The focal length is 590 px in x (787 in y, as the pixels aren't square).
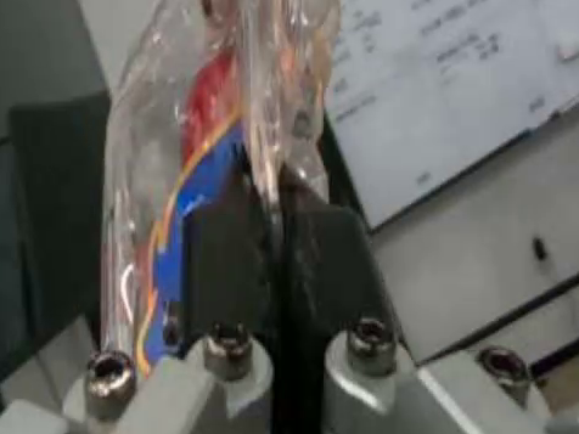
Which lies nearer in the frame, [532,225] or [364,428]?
[364,428]

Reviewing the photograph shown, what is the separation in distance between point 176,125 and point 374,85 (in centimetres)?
258.5

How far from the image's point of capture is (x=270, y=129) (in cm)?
13.2

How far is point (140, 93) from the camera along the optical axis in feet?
0.523

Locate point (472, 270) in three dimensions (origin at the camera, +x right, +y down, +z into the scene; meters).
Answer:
(0.828, 0.182, 2.869)

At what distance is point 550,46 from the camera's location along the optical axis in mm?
2670

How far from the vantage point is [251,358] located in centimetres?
9.3

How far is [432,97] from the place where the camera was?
8.797 ft

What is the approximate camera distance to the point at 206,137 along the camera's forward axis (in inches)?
5.63

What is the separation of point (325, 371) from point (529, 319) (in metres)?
2.926

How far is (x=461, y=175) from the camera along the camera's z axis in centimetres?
272.7

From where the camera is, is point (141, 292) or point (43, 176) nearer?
point (141, 292)

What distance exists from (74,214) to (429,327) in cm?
217.2

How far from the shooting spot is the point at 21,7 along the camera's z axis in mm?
1028

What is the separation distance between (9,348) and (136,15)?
7.047ft

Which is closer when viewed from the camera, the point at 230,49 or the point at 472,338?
the point at 230,49

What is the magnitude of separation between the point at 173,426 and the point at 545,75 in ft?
9.403

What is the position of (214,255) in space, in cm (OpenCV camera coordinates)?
(-1.4, 0.5, 10.9)

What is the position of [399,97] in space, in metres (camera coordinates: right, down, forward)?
(0.471, -0.396, 2.679)

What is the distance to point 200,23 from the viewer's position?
15.4cm

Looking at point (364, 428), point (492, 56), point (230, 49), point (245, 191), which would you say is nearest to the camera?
point (364, 428)

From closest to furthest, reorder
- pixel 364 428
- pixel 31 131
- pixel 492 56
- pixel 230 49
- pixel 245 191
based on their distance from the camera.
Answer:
pixel 364 428
pixel 245 191
pixel 230 49
pixel 31 131
pixel 492 56
